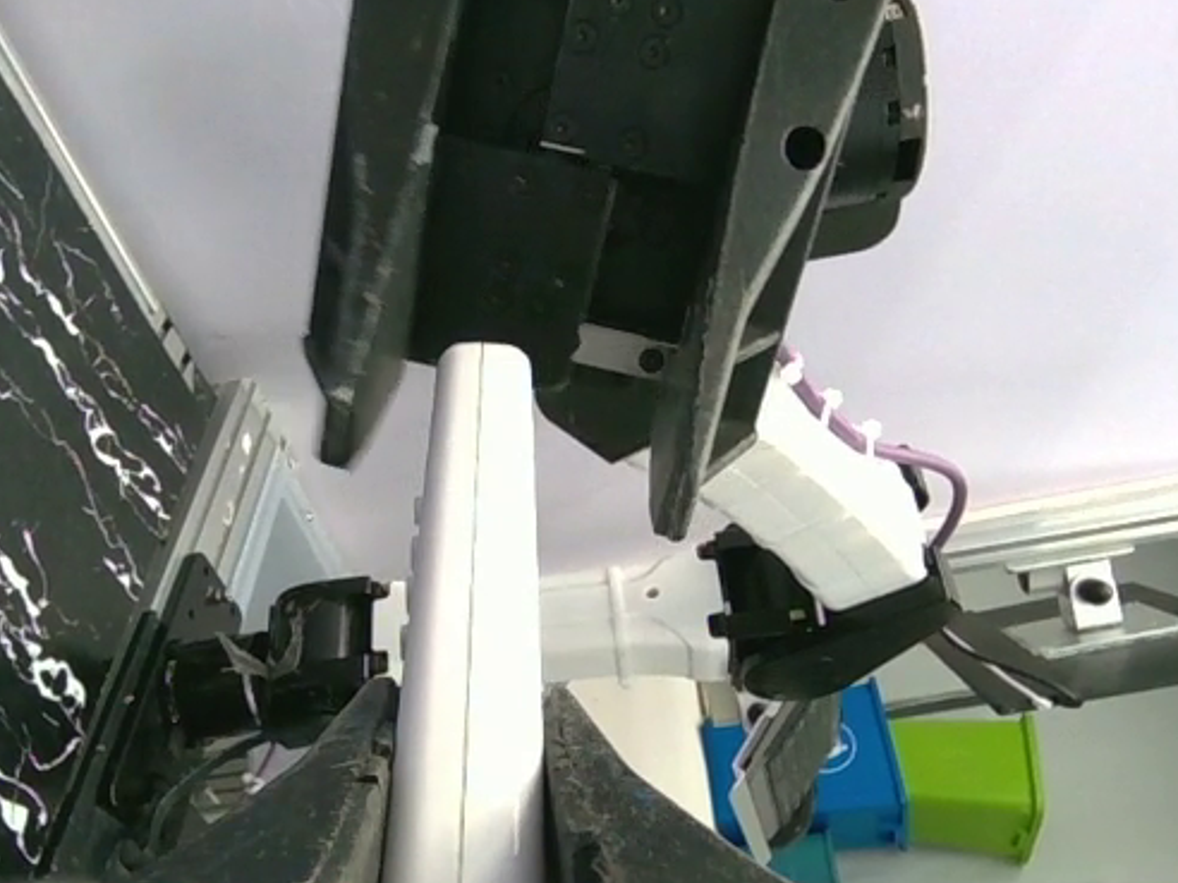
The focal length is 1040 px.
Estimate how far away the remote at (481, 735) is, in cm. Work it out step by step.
True size ≈ 1.6 cm
Opposite edges: (396, 735), (542, 735)
Apparent size = 542 − 396 = 146 px
Distance from the camera = focal length × true size / apparent size = 1040 × 1.6 / 146 = 11.4 cm
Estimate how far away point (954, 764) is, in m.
2.660
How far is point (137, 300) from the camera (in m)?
0.738
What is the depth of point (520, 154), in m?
0.212
